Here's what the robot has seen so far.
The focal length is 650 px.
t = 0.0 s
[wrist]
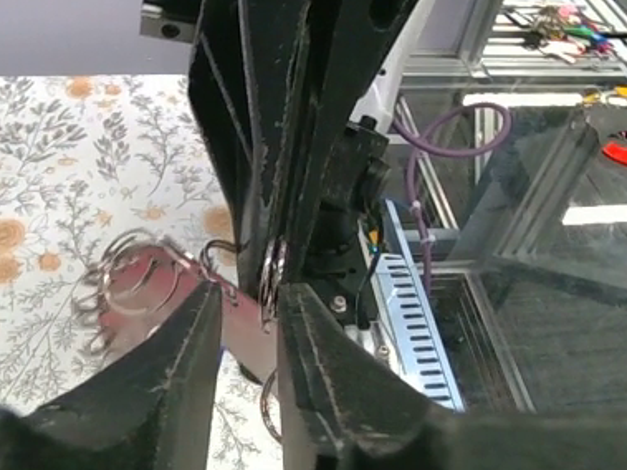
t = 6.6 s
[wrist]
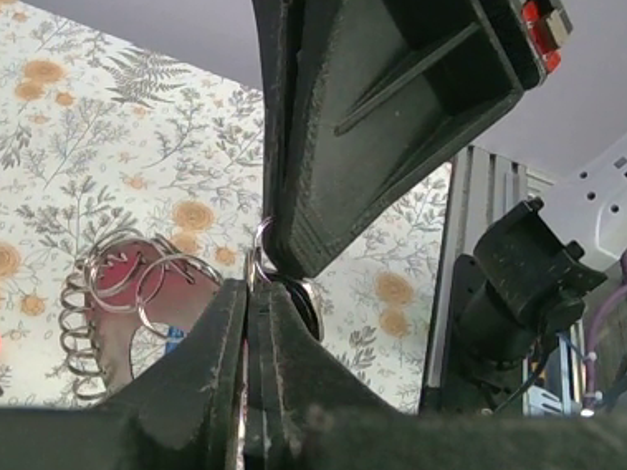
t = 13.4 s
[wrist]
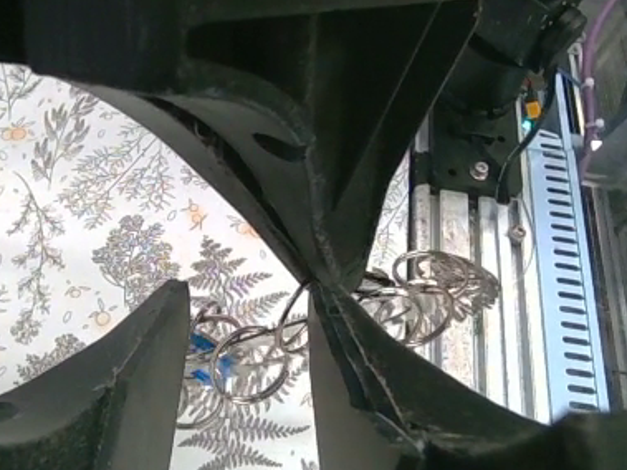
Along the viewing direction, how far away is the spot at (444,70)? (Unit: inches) 5.6 in
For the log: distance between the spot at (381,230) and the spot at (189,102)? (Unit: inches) 15.3 in
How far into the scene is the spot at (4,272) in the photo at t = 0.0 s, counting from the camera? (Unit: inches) 21.3 in
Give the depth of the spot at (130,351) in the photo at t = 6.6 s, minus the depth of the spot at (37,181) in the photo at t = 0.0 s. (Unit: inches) -4.8 in
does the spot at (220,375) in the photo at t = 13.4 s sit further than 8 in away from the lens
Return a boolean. true
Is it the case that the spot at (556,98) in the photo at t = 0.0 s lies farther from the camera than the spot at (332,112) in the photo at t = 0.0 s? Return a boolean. true
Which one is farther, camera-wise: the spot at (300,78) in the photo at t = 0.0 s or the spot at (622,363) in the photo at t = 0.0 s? the spot at (622,363) in the photo at t = 0.0 s
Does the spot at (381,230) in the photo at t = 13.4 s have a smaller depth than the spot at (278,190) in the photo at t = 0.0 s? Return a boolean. false
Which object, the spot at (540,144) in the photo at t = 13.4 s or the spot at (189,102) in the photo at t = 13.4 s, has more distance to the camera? the spot at (540,144) in the photo at t = 13.4 s
